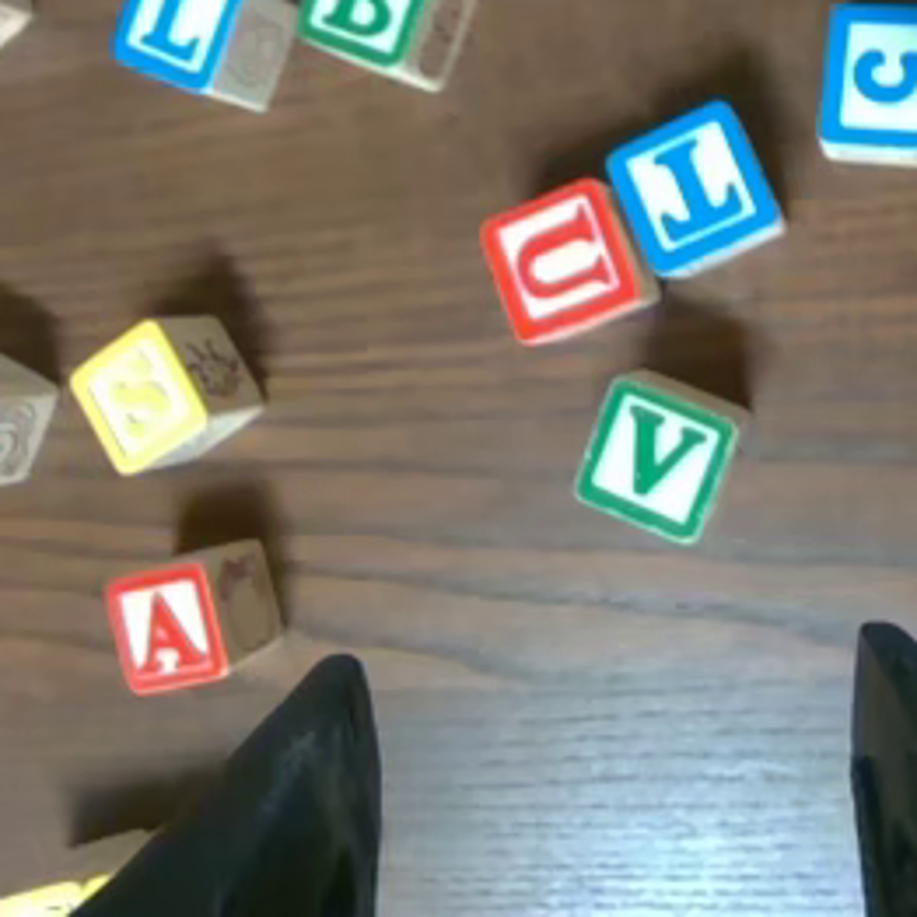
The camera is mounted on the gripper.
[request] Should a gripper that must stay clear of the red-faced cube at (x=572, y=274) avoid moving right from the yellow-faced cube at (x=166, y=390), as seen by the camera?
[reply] yes
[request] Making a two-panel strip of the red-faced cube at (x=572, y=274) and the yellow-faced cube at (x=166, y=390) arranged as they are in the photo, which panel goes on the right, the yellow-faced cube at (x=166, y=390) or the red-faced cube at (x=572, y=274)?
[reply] the red-faced cube
